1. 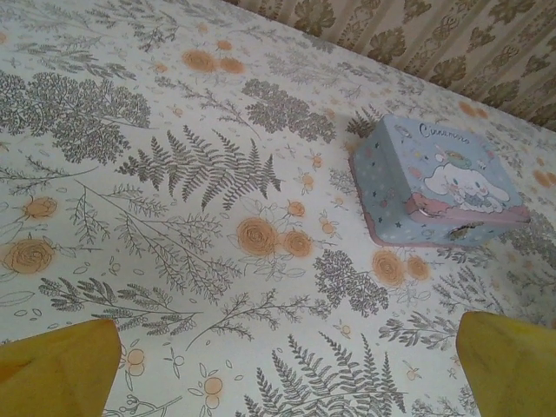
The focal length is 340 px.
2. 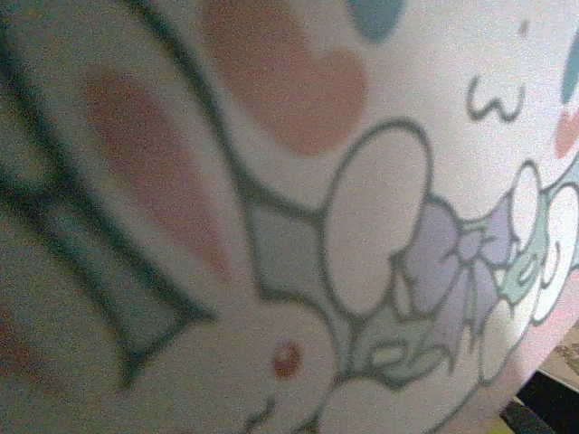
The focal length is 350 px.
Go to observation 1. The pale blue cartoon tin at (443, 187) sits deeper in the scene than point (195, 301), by 7.8 centimetres.
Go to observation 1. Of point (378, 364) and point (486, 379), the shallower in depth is point (486, 379).
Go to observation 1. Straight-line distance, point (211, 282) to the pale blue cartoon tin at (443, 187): 24.8 centimetres.
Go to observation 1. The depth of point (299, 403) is 25.8 centimetres.
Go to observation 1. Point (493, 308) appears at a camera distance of 39.1 centimetres.
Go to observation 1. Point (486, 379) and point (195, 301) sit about 22.2 centimetres from each other.
